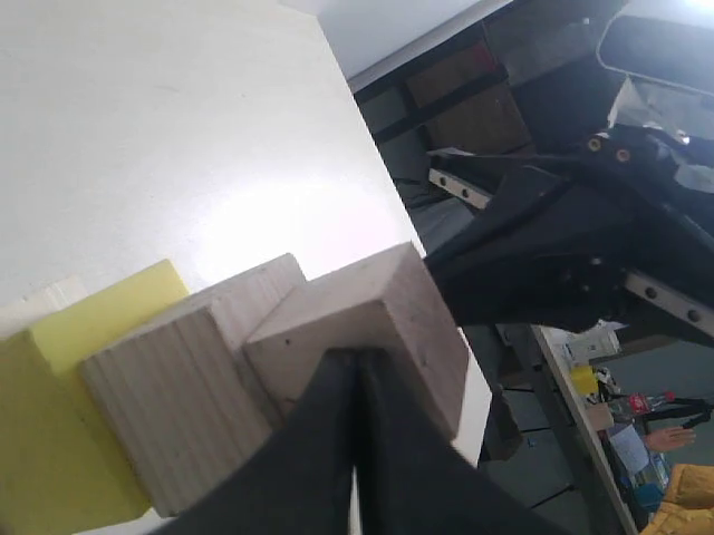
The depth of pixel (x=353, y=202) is 742 millimetres.
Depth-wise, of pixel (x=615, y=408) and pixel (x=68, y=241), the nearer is pixel (x=68, y=241).
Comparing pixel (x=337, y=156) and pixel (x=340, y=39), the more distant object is pixel (x=340, y=39).
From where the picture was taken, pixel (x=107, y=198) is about 372 millimetres away.
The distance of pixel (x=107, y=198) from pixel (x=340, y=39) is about 746 millimetres.
